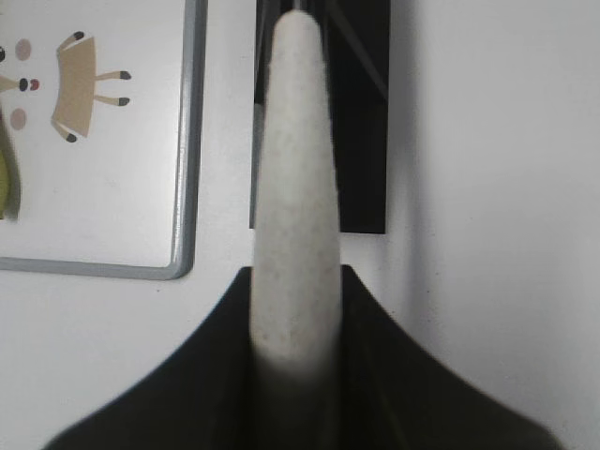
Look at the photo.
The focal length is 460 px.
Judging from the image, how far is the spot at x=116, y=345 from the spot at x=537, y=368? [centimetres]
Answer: roughly 23.9 centimetres
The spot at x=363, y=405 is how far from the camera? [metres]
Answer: Roughly 0.072 metres from the viewpoint.
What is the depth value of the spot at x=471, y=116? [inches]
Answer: It's 10.1 inches away.
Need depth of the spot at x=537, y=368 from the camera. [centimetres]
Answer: 25.1 centimetres.
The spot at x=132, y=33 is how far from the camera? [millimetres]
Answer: The depth is 273 millimetres.
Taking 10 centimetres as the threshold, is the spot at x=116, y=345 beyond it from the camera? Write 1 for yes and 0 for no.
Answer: 1
